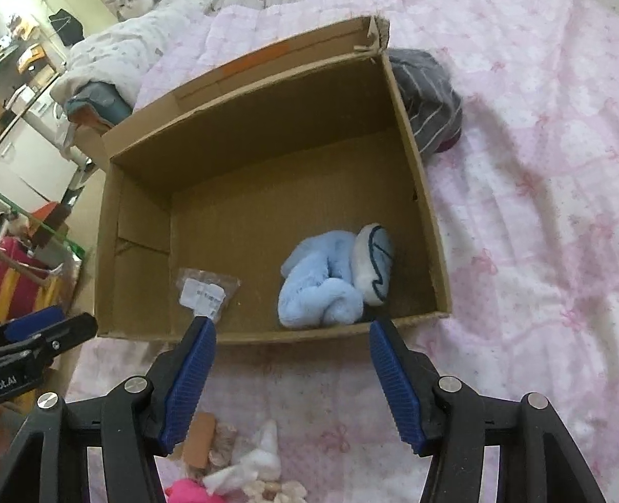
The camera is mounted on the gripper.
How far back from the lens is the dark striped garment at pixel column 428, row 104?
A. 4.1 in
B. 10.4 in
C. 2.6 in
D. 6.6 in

B

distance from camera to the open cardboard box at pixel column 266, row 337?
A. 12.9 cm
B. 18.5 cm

B

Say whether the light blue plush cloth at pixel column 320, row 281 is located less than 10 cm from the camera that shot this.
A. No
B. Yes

A

